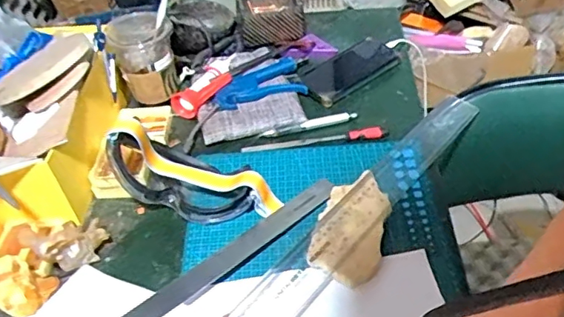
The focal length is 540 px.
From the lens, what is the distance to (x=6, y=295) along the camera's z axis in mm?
551

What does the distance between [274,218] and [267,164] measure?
0.363ft

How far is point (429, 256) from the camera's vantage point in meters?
0.595

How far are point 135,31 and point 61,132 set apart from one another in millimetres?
233

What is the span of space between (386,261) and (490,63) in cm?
108.9

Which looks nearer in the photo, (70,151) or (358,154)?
(70,151)

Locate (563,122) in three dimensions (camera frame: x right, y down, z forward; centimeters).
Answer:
(42.0, -5.4, 80.2)

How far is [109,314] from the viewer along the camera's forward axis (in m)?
0.535

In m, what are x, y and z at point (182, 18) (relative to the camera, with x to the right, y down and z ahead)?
(-0.160, -0.227, 0.875)

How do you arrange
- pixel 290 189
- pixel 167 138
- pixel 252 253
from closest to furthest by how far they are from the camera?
pixel 252 253 → pixel 290 189 → pixel 167 138

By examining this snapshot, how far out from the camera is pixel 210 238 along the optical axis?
2.084 feet

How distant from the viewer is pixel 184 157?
684 millimetres

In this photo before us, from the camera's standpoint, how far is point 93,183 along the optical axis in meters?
0.677

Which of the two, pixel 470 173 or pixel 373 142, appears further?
pixel 470 173

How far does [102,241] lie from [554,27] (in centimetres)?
156.8

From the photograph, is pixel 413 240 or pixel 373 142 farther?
pixel 373 142

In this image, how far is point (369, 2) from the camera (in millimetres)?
1553

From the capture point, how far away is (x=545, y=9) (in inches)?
63.02

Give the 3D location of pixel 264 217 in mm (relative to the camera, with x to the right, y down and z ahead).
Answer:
(-21, 70, 644)

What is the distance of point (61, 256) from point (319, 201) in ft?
0.977

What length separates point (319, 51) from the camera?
0.883 meters

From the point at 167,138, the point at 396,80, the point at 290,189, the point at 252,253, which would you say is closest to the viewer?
the point at 252,253

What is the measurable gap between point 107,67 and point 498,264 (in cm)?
72.6
